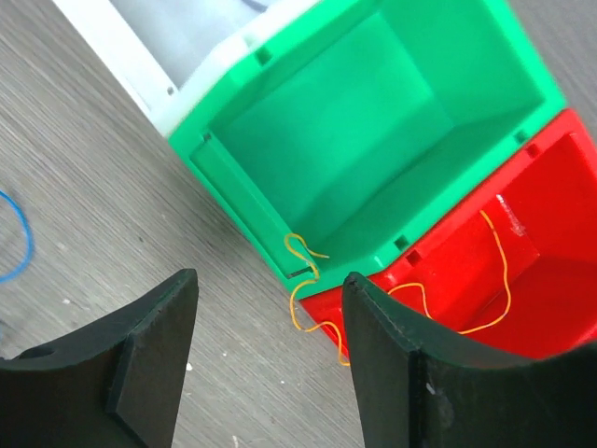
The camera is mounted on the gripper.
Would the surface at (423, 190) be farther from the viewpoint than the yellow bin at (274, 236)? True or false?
Not in the image.
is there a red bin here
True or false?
True.
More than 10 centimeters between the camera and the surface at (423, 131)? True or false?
True.
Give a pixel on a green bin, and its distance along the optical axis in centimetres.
(351, 140), 28 centimeters
